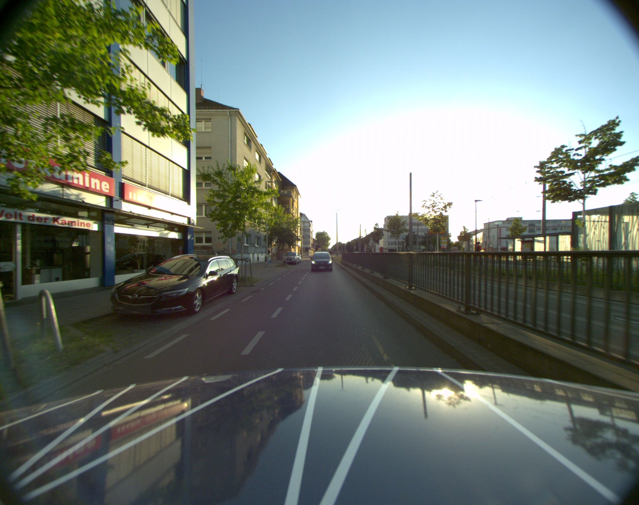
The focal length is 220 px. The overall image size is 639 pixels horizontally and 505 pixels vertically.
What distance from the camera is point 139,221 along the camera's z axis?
440 inches

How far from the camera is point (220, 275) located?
7645 millimetres

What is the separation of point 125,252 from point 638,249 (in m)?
20.2

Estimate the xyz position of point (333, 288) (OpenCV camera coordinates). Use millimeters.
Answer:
(590, 1537, 10201)

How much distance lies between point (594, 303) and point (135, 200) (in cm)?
1637

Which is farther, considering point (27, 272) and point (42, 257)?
point (42, 257)

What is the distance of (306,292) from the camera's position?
31.4 ft

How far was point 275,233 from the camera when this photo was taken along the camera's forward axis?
2380 cm

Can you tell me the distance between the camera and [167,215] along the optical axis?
1193 cm

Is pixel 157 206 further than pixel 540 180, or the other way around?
pixel 157 206

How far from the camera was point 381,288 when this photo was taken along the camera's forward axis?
8494 millimetres

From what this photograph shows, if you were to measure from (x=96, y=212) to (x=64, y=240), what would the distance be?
4268 millimetres

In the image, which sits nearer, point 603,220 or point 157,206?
point 603,220

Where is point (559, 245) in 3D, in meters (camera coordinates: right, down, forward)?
(22.99, -0.88, 21.57)

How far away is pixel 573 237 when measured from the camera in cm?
944

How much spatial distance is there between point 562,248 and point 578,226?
1921 cm

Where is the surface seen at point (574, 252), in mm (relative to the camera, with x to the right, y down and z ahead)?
(9035, -104, 7980)

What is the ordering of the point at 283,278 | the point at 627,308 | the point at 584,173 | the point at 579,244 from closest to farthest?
the point at 627,308
the point at 584,173
the point at 579,244
the point at 283,278

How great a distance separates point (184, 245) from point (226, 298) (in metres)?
7.57

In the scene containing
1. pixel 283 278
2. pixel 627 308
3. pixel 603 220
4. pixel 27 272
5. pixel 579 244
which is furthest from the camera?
pixel 283 278

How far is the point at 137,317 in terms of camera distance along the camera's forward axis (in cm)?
490

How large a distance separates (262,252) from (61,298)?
23.5 m

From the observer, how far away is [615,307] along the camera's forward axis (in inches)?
226
